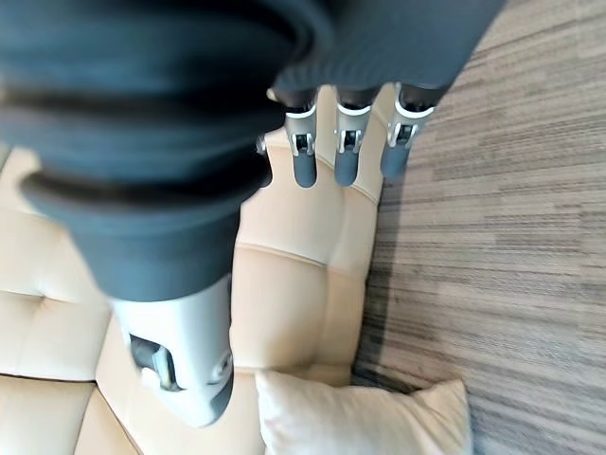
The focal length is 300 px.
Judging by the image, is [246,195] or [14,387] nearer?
[246,195]

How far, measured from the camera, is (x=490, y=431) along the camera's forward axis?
1.746ft

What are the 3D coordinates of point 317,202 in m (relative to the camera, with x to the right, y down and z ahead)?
(0.050, -0.073, 0.541)

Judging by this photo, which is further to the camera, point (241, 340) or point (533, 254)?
point (533, 254)

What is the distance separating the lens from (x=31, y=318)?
0.776m

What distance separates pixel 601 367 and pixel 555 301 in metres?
0.114

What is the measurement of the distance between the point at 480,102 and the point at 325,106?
403mm

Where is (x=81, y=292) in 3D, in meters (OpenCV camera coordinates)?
(-0.569, 0.136, 0.815)

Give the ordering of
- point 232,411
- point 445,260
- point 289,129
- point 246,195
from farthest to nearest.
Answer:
point 445,260 > point 232,411 > point 289,129 > point 246,195

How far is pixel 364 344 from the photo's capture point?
28.75 inches

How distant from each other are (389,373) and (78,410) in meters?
0.817

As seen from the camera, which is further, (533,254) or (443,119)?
(443,119)

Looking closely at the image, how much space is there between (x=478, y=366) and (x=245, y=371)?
44.2cm

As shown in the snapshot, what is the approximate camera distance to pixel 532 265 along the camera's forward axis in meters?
0.556

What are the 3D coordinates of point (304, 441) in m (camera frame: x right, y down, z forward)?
(0.019, 0.272, 0.411)

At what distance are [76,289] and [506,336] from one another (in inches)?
39.95

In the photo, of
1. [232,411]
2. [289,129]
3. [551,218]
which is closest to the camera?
[289,129]

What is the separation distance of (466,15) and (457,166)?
740 mm

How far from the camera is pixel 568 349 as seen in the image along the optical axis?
1.623 feet

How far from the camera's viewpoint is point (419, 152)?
2.496 feet

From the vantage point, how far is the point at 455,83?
741 millimetres

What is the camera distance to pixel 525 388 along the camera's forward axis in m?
0.519

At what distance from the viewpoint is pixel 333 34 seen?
0.054 m
